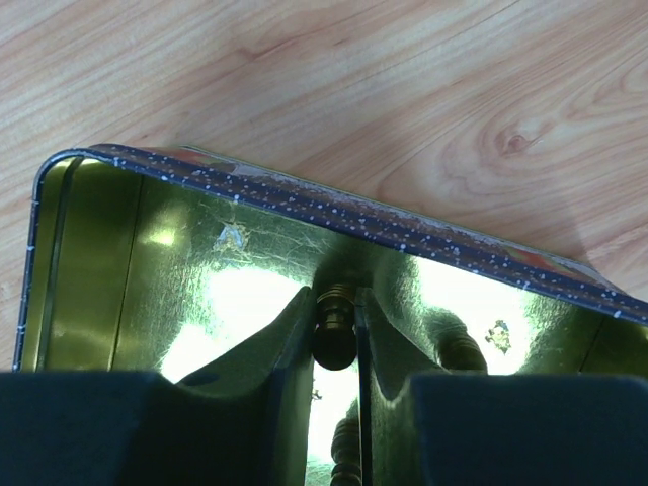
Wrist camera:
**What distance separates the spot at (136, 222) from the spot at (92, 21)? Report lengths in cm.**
7

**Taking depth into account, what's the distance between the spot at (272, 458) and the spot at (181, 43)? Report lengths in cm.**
14

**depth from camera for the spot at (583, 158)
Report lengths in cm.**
14

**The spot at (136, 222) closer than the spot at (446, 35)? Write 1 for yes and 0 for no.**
0

